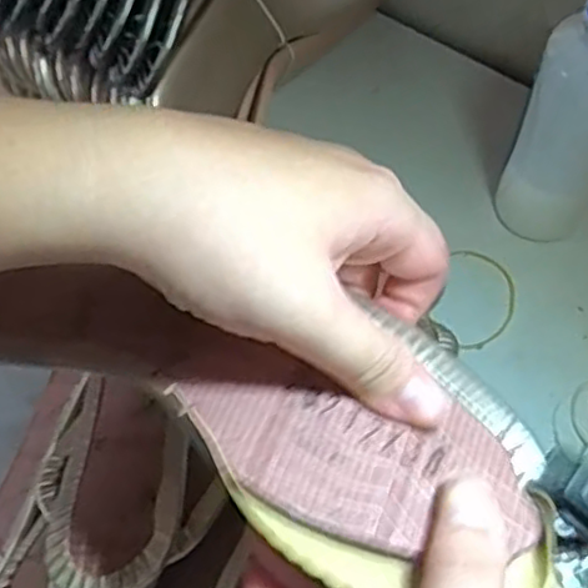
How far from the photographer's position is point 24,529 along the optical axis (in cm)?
38.4

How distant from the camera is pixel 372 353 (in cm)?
23.0

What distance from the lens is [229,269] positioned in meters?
0.209

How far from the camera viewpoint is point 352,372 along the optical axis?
232mm

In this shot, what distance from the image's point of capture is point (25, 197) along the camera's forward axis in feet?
0.657

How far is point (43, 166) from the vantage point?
0.658 ft

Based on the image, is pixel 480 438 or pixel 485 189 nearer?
pixel 480 438

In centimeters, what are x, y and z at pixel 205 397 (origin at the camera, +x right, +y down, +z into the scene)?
(-2.7, 3.2, 24.4)

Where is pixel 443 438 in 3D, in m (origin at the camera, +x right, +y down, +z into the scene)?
(0.046, 0.045, 0.240)

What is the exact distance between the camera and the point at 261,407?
0.791 ft

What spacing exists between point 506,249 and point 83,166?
34.0cm

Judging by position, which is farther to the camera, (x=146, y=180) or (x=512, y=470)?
(x=512, y=470)

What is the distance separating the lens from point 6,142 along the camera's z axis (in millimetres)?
201

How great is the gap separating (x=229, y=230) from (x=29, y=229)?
0.051 m

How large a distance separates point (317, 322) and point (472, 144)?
0.355 meters

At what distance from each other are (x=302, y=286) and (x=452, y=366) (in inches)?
2.82

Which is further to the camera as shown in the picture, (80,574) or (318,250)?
(80,574)

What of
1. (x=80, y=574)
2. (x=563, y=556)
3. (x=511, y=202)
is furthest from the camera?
(x=511, y=202)

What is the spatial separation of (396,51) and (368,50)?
0.79 inches

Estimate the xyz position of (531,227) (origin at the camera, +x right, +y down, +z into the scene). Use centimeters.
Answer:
(14.7, -4.1, 48.3)

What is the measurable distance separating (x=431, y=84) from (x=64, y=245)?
40.5cm

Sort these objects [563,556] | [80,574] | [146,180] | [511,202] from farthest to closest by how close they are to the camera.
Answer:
[511,202] → [80,574] → [563,556] → [146,180]

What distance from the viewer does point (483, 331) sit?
1.512 feet
